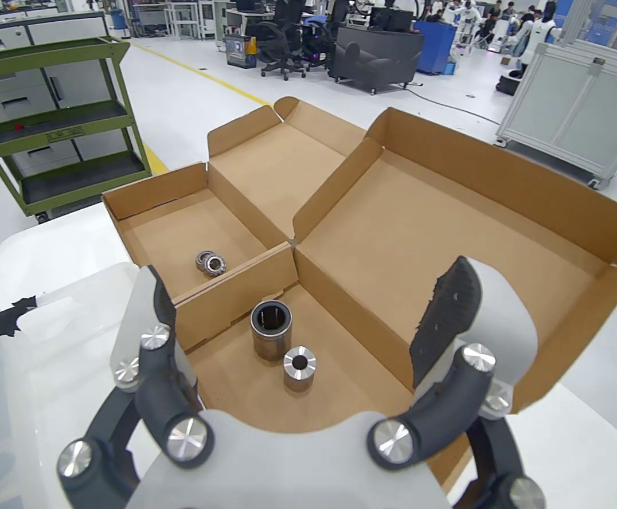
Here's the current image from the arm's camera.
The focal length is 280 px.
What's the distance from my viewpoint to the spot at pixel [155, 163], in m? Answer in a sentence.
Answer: The camera sees the spot at pixel [155, 163] at a depth of 1.805 m.
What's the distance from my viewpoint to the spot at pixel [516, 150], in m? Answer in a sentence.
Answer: The camera sees the spot at pixel [516, 150] at a depth of 2.322 m.
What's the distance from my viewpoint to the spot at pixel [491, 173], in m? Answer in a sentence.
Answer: The camera sees the spot at pixel [491, 173] at a depth of 0.317 m.
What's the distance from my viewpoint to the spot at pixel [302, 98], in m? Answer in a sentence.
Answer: The camera sees the spot at pixel [302, 98] at a depth of 2.880 m.
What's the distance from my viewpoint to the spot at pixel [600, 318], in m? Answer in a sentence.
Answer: The camera sees the spot at pixel [600, 318] at a depth of 0.221 m.
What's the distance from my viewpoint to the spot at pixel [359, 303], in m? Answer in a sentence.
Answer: The camera sees the spot at pixel [359, 303] at a depth of 0.354 m.
